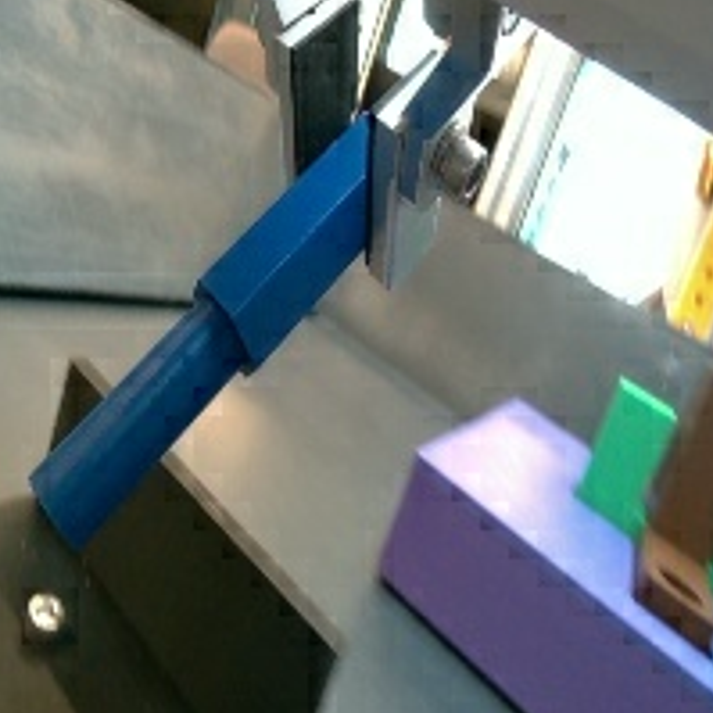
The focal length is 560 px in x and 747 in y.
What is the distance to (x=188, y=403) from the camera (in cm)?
12.2

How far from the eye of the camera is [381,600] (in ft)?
0.872

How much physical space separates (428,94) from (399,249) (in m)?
0.031

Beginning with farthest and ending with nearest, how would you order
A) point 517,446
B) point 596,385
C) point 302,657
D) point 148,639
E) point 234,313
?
point 596,385
point 517,446
point 148,639
point 302,657
point 234,313

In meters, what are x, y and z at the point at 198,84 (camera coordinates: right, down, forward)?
(-0.152, -0.197, 0.523)

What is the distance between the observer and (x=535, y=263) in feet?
1.798

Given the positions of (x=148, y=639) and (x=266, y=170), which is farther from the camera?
(x=266, y=170)

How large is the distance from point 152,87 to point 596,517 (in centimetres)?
41.8

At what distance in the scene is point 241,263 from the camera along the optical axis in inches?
4.83

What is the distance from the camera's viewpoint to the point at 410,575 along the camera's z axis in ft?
0.877

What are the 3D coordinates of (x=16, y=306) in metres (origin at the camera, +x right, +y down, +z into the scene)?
(-0.199, -0.022, 0.314)

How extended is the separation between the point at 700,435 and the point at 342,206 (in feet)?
0.798

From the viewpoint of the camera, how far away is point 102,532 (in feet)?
0.591

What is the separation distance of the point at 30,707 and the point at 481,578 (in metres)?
0.178

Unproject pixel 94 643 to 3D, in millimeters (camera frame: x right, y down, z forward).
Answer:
(-77, 64, 163)

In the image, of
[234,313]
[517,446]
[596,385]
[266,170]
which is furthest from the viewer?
[266,170]

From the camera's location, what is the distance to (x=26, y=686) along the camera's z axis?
5.65 inches

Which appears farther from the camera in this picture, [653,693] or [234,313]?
[653,693]

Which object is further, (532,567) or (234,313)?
(532,567)

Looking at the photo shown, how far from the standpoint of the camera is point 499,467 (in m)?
0.305

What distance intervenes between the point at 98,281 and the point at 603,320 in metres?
0.430

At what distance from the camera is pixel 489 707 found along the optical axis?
24.3cm

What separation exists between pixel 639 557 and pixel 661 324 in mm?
284
